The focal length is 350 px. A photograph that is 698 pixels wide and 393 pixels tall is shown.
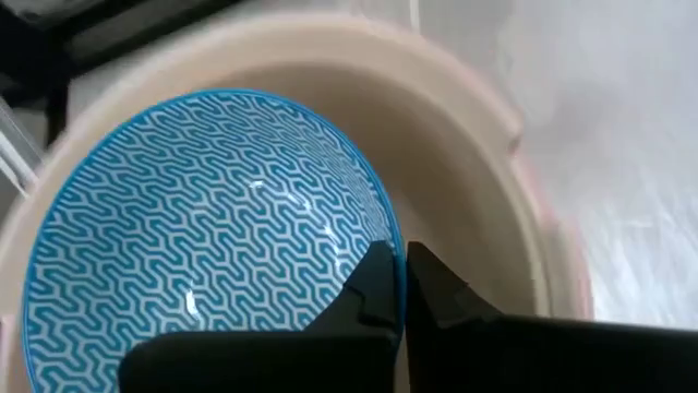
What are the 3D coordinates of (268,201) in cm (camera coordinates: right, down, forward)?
(-3.0, 0.1, 13.2)

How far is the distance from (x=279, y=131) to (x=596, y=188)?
0.142m

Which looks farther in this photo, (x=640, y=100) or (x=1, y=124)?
(x=1, y=124)

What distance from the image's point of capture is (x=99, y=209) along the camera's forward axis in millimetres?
123

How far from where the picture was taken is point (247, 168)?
13.0 centimetres

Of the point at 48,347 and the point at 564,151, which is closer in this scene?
the point at 48,347

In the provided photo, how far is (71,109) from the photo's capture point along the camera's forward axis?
0.281 metres

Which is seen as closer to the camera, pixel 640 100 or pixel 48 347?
pixel 48 347

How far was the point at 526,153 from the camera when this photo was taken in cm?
17.2

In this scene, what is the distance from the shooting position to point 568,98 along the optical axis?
177mm

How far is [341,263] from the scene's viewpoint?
0.127 metres

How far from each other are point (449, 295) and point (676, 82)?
0.598 ft

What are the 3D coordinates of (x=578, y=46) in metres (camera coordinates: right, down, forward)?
(0.122, -0.081, 0.186)

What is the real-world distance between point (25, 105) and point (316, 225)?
0.296m

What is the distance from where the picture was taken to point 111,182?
12.3 centimetres

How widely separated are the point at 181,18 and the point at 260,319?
247mm

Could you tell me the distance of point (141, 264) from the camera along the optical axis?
12.9cm
